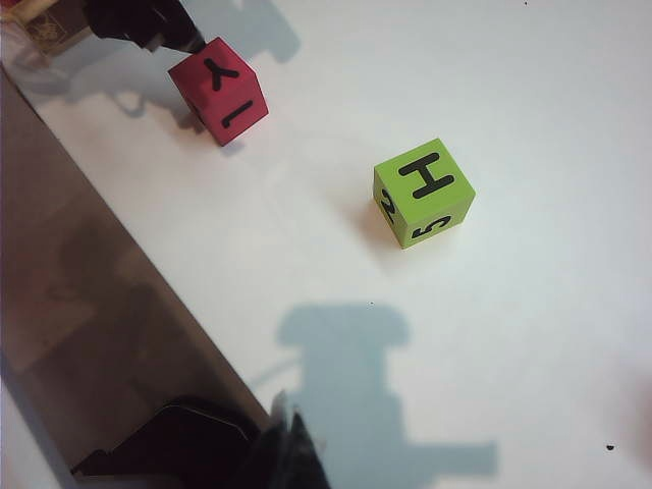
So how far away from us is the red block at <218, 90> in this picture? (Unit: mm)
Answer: 353 millimetres
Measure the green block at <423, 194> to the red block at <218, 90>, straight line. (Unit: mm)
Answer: 175 millimetres
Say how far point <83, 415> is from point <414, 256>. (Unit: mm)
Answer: 1029 millimetres
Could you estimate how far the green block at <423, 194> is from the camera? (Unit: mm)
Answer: 312 millimetres
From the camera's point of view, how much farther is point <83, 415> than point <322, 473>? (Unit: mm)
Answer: 765 millimetres
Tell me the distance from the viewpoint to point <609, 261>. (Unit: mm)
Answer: 337 millimetres
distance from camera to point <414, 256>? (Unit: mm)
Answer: 349 millimetres
